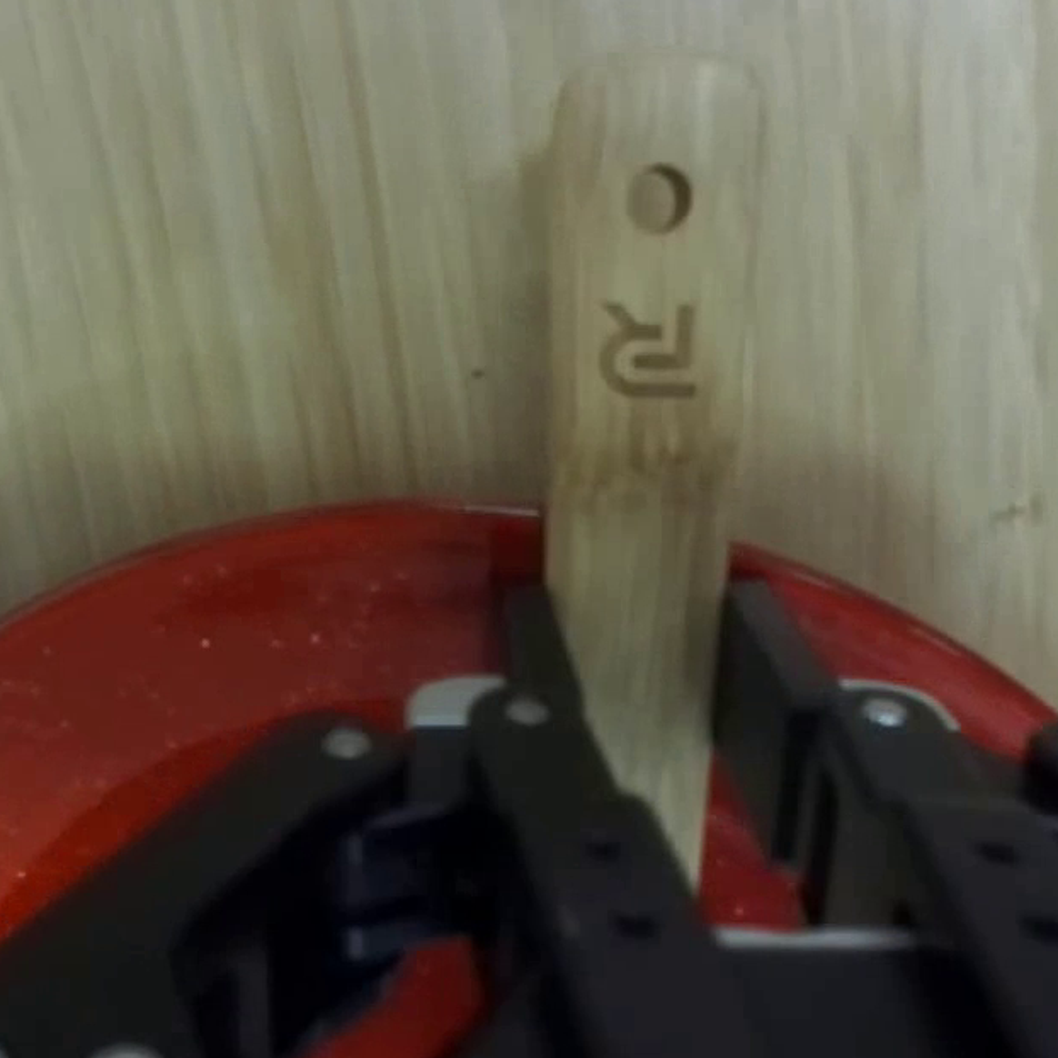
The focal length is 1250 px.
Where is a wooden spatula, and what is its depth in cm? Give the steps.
Location: (638, 521)
Opposite edges: (548, 464), (737, 474)
Size in pixels = √((737 - 548)² + (474 - 464)²) = 189 px
Real size ≈ 2.3 cm
Depth = focal length · real size / size in pixels = 1250 · 2.3 / 189 = 15.2 cm
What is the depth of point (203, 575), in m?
0.176
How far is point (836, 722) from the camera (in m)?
0.128
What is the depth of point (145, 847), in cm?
10.3
